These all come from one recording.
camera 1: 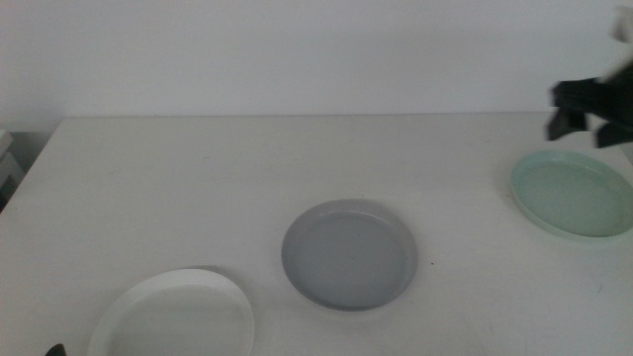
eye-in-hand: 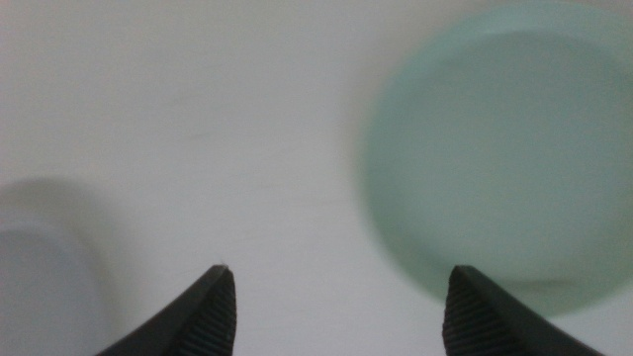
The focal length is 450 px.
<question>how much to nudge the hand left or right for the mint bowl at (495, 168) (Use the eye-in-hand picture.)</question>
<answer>right: 0.103 metres</answer>
